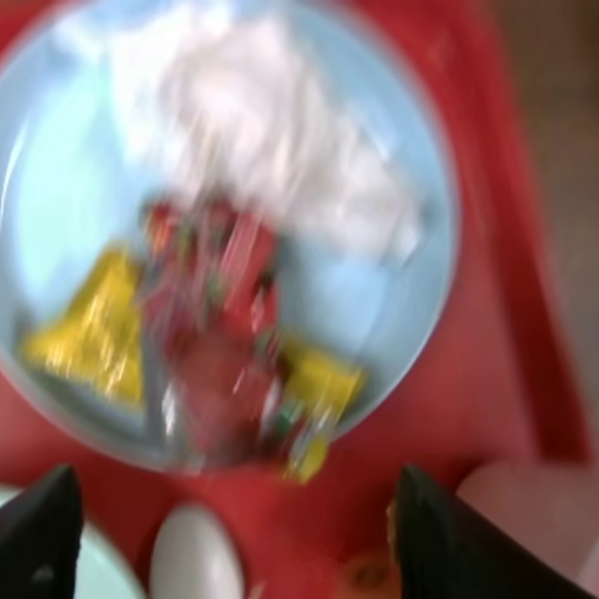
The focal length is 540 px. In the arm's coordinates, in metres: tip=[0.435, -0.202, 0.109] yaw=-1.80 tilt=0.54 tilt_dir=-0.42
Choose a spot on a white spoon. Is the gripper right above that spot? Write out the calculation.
White spoon: pixel (195, 573)
Going straight down, the gripper lands at: (217, 442)
Gap right in the image ≈ -0.002 m
Gap up in the image ≈ -0.060 m
Image right, in the arm's axes = (cos(yaw), sin(yaw)) = (cos(-1.80), sin(-1.80)) = (-0.227, -0.974)
Image up, in the arm's axes = (-sin(yaw), cos(yaw)) = (0.974, -0.227)
Move = gap right × image right + gap up × image up = -0.002 × (-0.227, -0.974) + (-0.060) × (0.974, -0.227) = (-0.058, 0.016) m
New position = tip + move = (0.435, -0.202) + (-0.058, 0.016) = (0.377, -0.186) m
Distance to move = √((-0.058)² + 0.016²) = 0.060 m
Lined up (within 0.02 m)? 0.060 ≥ 0.02, so no
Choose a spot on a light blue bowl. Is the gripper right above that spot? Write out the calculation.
Light blue bowl: pixel (50, 192)
Going straight down, the gripper lands at: (217, 442)
Gap right in the image ≈ -0.060 m
Gap up in the image ≈ 0.082 m
Image right, in the arm's axes = (cos(yaw), sin(yaw)) = (cos(-1.80), sin(-1.80)) = (-0.227, -0.974)
Image up, in the arm's axes = (-sin(yaw), cos(yaw)) = (0.974, -0.227)
Move = gap right × image right + gap up × image up = -0.060 × (-0.227, -0.974) + 0.082 × (0.974, -0.227) = (0.093, 0.040) m
New position = tip + move = (0.435, -0.202) + (0.093, 0.040) = (0.528, -0.162) m
Distance to move = √(0.093² + 0.040²) = 0.101 m
Lined up (within 0.02 m)? 0.101 ≥ 0.02, so no
